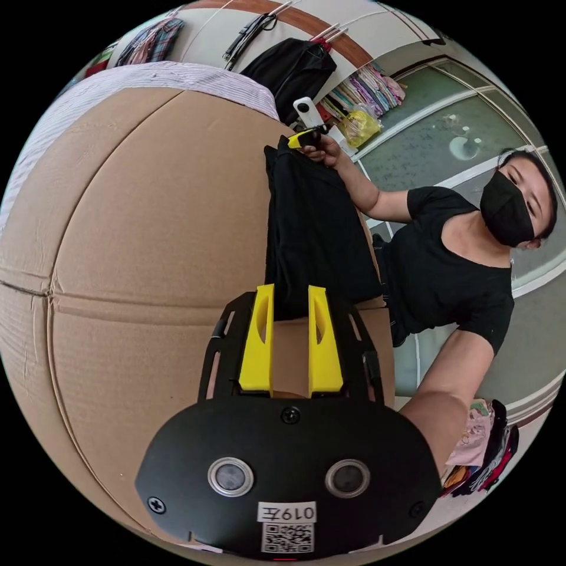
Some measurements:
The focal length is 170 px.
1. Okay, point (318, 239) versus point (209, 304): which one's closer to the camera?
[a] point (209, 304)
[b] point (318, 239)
a
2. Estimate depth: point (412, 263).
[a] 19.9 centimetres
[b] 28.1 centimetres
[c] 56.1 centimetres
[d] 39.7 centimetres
c
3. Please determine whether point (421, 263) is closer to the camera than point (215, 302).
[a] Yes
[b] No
b
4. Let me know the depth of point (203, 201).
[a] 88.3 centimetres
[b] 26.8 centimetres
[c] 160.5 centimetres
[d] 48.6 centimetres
b
